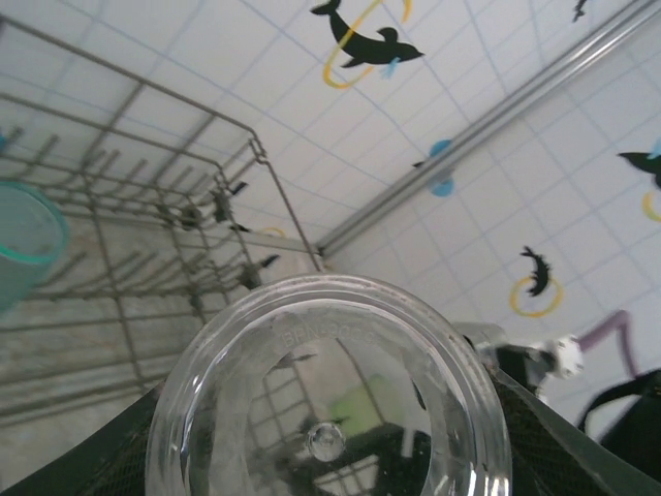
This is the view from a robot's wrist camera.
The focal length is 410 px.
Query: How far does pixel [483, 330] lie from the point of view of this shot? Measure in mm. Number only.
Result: 205
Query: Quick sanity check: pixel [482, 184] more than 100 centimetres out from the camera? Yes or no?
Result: No
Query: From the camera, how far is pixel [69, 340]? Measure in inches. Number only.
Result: 14.0
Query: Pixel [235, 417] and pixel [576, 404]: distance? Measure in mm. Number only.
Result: 708
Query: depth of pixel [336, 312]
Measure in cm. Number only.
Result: 8.7
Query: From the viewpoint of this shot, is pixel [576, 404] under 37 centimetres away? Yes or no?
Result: No
